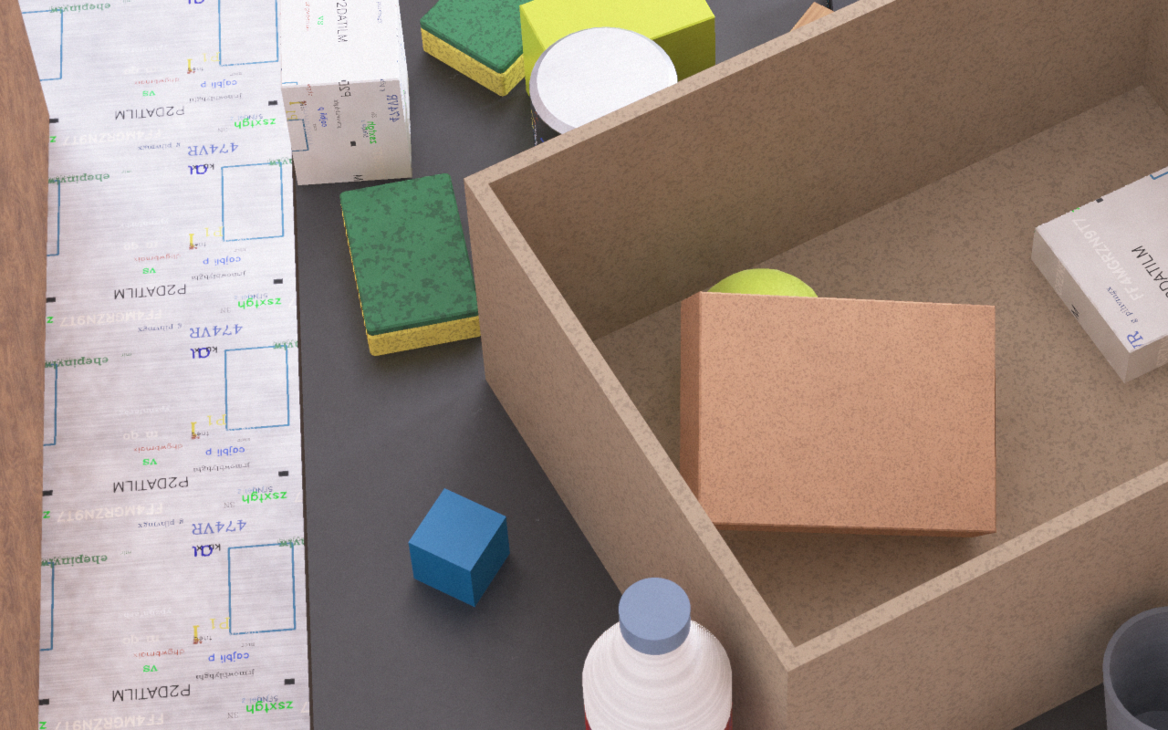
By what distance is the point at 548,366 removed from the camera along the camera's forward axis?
1.576 m

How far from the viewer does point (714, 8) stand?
6.045 ft

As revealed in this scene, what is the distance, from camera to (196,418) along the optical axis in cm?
251.6

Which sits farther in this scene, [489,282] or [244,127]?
[244,127]

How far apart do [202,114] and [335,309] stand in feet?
3.176

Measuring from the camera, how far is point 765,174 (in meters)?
1.681

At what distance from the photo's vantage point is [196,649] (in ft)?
7.894

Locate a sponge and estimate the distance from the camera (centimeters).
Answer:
(411, 264), 172.3 centimeters

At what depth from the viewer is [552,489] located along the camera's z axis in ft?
5.494

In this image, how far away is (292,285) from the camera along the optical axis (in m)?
2.581

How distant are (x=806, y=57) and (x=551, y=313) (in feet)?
0.647

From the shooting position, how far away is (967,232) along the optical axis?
1.749 m

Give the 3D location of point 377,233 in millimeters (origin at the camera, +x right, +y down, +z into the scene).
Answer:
(-107, -68, 1735)

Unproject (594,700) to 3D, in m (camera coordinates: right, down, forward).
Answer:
(0.005, 0.144, 1.446)

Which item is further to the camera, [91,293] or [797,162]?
[91,293]

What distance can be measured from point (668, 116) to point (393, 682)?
0.301 metres

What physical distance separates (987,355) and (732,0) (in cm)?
31.7

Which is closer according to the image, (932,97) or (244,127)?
(932,97)
